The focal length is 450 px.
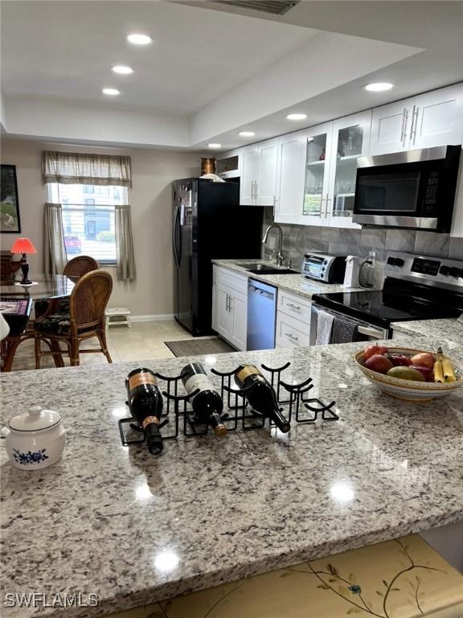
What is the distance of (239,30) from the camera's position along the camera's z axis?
2.63 metres

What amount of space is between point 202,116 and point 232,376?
383 centimetres

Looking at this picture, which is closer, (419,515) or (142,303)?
(419,515)

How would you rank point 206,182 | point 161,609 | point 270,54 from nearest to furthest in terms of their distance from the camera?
point 161,609
point 270,54
point 206,182

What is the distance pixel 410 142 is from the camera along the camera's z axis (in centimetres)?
262

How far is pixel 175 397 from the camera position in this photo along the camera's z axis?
3.79 feet

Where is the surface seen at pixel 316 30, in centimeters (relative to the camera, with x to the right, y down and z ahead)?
(49, -159, 256)

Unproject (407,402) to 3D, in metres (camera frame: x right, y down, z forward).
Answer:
(0.56, 0.30, 1.41)

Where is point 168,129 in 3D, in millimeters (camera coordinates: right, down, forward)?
(-726, -2058, 5145)

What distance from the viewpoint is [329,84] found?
8.41ft

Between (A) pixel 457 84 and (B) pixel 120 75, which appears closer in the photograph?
(A) pixel 457 84

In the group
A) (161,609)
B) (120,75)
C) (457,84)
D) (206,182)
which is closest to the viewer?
(161,609)

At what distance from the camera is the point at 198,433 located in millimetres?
1165

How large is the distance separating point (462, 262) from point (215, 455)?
2236 millimetres

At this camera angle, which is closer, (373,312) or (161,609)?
(161,609)

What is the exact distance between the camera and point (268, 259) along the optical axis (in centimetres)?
523

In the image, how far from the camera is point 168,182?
19.3 feet

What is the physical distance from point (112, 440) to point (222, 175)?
4.92 metres

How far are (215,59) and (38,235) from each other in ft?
10.8

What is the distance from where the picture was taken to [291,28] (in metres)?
2.55

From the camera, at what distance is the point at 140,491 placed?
3.06ft

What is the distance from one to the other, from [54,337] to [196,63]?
235 centimetres

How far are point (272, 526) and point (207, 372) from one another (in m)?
0.78
